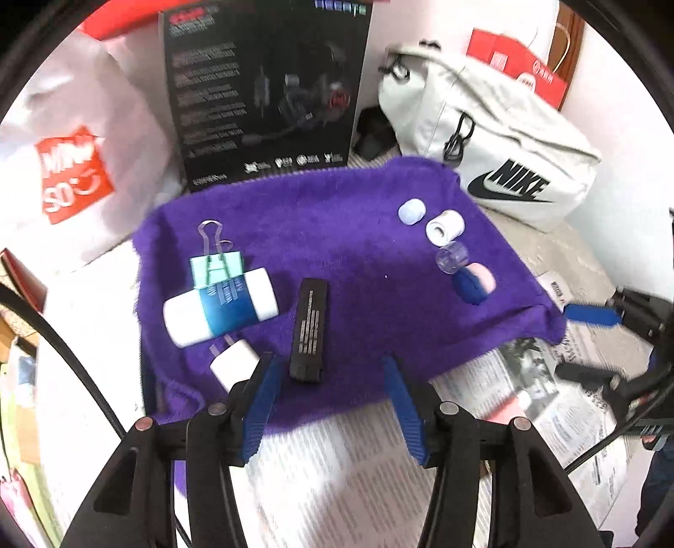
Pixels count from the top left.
Q: How far into the scene is the teal binder clip, counting from the camera? I need it in inches. Reply in plain English.
A: Around 7.5 inches.
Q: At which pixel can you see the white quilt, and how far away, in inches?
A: The camera can't see the white quilt from here.
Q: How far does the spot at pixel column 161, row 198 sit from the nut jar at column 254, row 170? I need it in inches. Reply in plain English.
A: This photo doesn't show any nut jar.
Q: In three-dimensional space, how far apart are the purple towel at column 358, row 219 and the spot at pixel column 212, row 132? I need it in inches. Reply in plain English.
A: Roughly 7.3 inches in a straight line.
